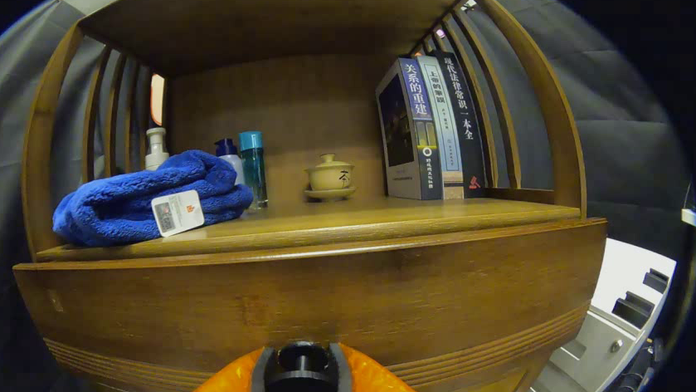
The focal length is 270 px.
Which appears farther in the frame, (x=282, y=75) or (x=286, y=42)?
(x=282, y=75)

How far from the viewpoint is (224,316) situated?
5.60 inches

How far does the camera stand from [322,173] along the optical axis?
0.47 metres

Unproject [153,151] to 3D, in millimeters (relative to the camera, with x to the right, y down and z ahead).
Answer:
(-345, -113, 400)

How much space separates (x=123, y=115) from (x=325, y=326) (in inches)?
18.95

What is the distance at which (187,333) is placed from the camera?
0.14 meters

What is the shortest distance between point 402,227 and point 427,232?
19 mm

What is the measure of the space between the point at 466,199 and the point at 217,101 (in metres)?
0.54

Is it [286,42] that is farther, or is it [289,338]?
[286,42]

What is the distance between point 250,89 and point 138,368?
60.4 centimetres

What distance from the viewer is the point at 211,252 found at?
0.532 ft

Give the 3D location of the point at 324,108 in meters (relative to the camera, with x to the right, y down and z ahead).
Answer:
(-0.042, -0.219, 0.561)

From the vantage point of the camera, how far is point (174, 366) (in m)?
0.13

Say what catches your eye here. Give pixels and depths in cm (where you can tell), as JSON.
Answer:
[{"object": "small lidded tea cup", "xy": [330, 178], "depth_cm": 46.7}, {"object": "countertop", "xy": [395, 221]}, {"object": "folded blue towel", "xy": [146, 196], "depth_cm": 17.8}, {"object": "teal bottle", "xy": [253, 167], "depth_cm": 44.6}, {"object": "white pump bottle", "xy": [156, 148], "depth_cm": 40.3}]

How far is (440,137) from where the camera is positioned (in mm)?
377

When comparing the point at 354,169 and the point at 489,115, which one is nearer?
the point at 489,115

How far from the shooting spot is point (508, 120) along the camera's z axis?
0.31 m

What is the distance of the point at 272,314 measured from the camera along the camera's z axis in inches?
5.76
